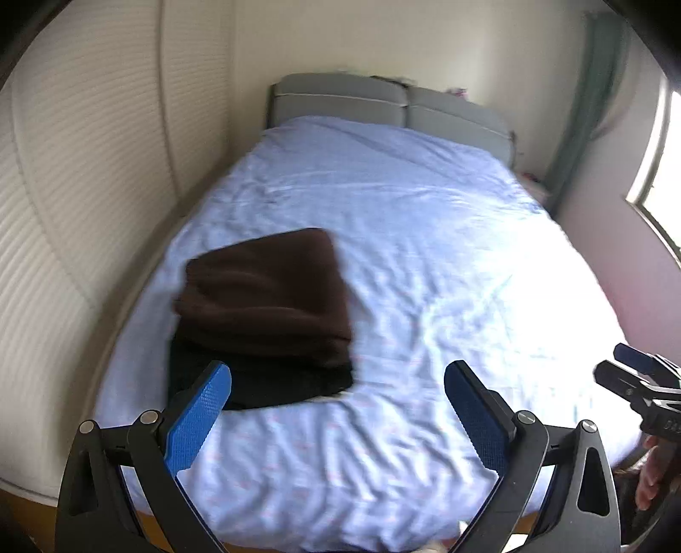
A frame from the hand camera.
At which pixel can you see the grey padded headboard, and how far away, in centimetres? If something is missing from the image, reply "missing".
x=383, y=102, 149cm
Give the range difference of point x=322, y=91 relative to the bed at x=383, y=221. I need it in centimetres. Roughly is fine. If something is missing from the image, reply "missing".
69cm
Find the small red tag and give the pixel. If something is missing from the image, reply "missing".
missing
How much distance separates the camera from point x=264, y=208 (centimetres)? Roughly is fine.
80cm
